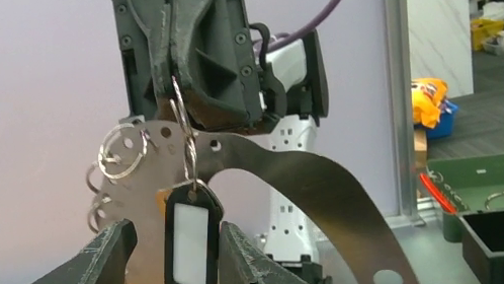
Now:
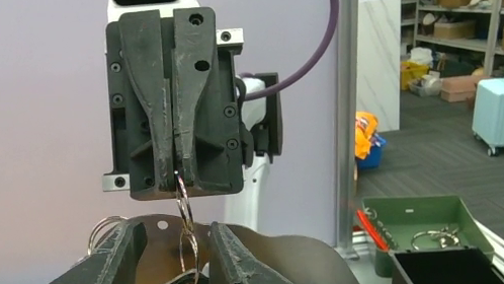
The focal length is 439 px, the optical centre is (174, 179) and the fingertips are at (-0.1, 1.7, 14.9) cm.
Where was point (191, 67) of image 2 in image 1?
out of view
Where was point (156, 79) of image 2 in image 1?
[156, 5]
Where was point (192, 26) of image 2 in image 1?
out of view
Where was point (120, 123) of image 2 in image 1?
[132, 67]
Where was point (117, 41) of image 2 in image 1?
out of view
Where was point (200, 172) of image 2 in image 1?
[210, 94]
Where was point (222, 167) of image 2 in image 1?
[236, 93]
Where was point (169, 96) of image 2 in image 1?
[169, 17]
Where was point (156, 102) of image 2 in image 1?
[155, 24]
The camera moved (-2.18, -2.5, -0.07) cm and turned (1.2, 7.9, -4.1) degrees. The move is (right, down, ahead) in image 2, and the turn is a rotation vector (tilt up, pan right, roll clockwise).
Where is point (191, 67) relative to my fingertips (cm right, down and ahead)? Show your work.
Same point in image 1: out of view, so can't triangulate
Estimated depth ~ 21.5 cm
Right of the camera = (x - centre x) * depth / focal length = (191 - 174) * 21.5 / 439 = 0.8 cm
Down from the camera = (y - centre y) * depth / focal length = (67 - 179) * 21.5 / 439 = -5.5 cm
From the fingertips = (right, down, depth) - fingertips = (0.8, -5.5, 21.5) - (-0.1, 1.7, 14.9) = (0.9, -7.2, 6.6) cm
Would closing now pinch that exact spot? no
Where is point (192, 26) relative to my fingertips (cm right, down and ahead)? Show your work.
Same point in image 1: out of view, so can't triangulate
Estimated depth ~ 22.9 cm
Right of the camera = (x - centre x) * depth / focal length = (192 - 174) * 22.9 / 439 = 0.9 cm
Down from the camera = (y - centre y) * depth / focal length = (26 - 179) * 22.9 / 439 = -8.0 cm
From the fingertips = (right, down, depth) - fingertips = (0.9, -8.0, 22.9) - (-0.1, 1.7, 14.9) = (1.0, -9.7, 8.0) cm
Would closing now pinch that exact spot? no
